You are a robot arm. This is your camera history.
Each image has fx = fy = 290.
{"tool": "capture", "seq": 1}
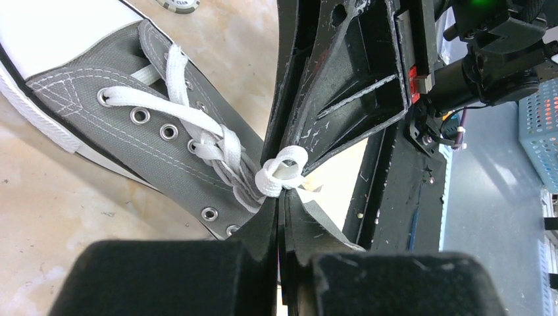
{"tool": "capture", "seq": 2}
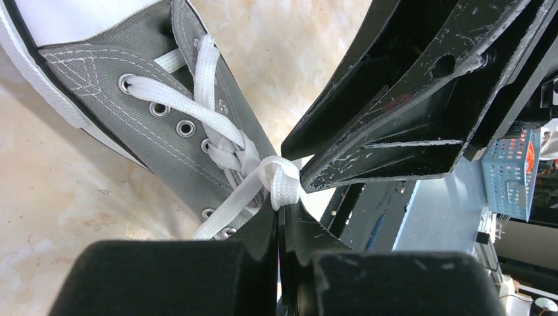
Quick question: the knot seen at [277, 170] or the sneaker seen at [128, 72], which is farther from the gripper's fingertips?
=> The sneaker.
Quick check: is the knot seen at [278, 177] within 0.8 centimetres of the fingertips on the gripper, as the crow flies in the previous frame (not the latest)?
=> No.
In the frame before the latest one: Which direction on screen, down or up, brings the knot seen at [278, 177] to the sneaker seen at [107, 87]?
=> Up.
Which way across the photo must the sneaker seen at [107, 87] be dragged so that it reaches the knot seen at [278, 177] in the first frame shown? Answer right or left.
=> Right.
